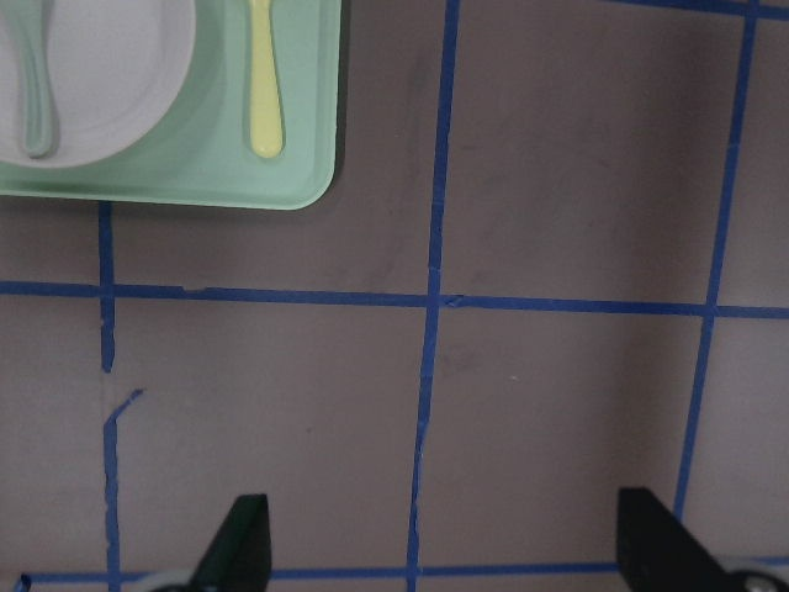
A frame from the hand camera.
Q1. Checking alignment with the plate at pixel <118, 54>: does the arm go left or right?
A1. Left, that's it.

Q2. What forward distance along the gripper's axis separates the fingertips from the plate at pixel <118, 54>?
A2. That'd be 252 mm.

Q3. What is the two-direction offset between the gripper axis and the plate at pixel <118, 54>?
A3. Go 206 mm left and 200 mm up.

